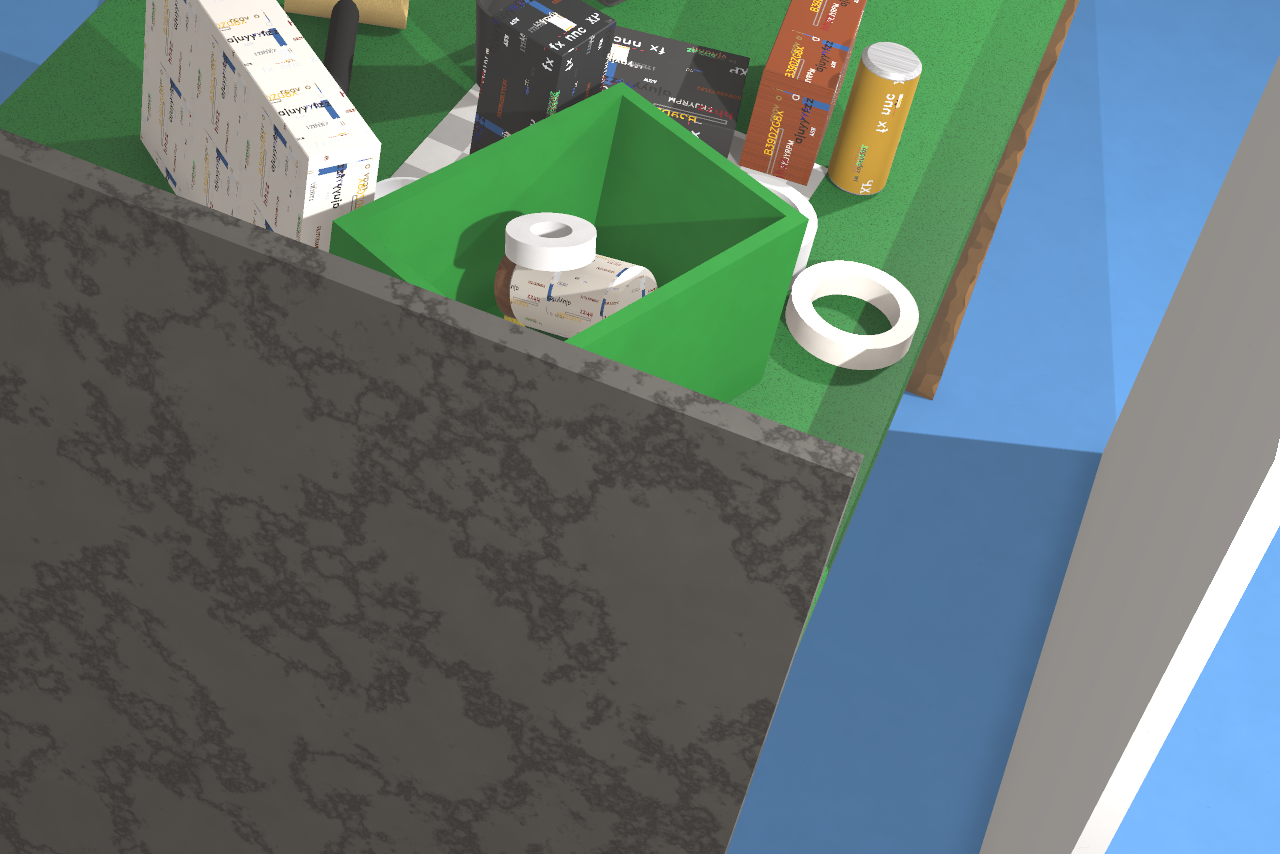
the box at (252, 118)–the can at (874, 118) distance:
0.57 m
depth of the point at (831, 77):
2.06 m
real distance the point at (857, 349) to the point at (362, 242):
0.45 m
